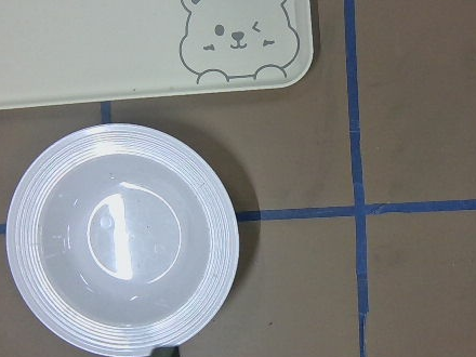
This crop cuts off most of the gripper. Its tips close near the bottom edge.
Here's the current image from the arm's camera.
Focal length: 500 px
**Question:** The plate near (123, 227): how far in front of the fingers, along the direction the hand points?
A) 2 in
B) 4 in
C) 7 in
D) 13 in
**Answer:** D

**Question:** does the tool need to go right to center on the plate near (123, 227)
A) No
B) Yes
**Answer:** A

